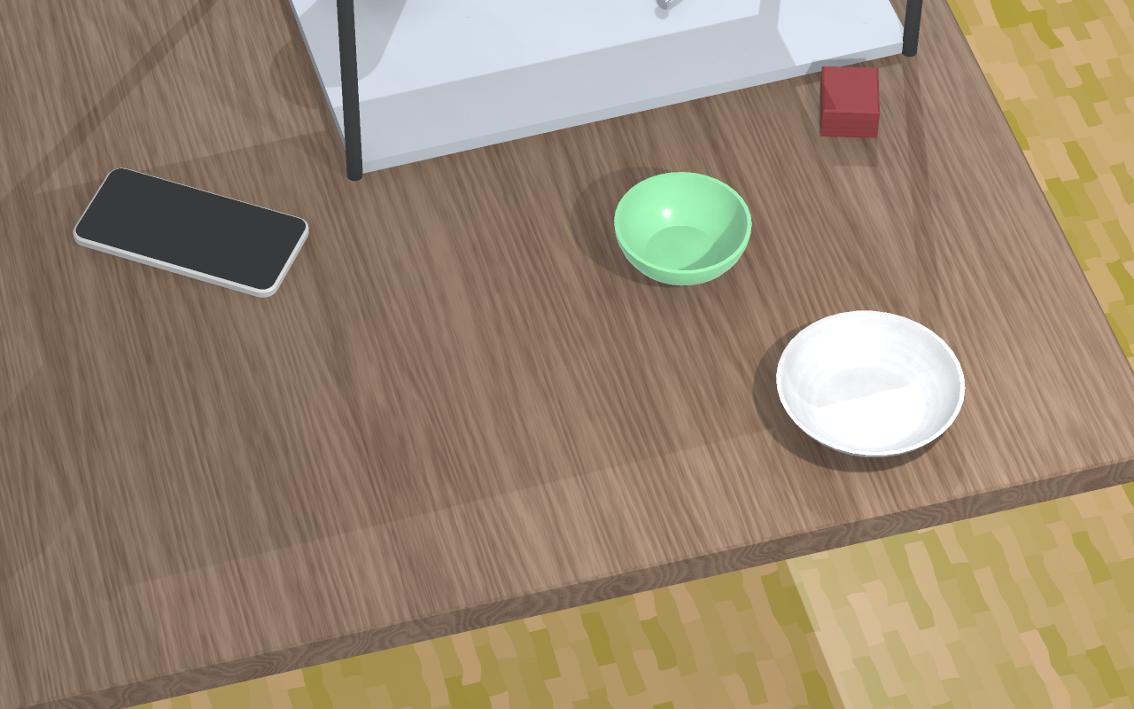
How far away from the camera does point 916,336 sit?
96.21 inches

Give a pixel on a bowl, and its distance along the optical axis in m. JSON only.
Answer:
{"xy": [870, 383], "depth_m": 2.441}

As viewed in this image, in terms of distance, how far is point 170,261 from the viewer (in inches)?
98.57

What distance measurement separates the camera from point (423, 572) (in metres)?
2.336

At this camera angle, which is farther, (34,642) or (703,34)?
(703,34)

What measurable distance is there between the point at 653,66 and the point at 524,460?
0.382 metres

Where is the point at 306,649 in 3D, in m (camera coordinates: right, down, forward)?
(-0.172, 0.194, 2.305)

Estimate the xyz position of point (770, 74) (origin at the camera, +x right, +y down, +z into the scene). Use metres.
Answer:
(0.153, -0.210, 2.630)

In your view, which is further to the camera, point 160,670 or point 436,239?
point 436,239

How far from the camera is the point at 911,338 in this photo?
2.446m

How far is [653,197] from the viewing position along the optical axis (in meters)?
2.529

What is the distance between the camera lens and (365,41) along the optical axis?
2645 millimetres

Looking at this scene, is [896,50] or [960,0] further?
[960,0]

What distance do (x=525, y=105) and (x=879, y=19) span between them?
28.5cm

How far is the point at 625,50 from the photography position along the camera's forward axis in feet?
8.664

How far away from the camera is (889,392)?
95.89 inches

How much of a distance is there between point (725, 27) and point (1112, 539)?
0.720 metres

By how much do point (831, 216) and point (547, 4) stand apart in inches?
11.55
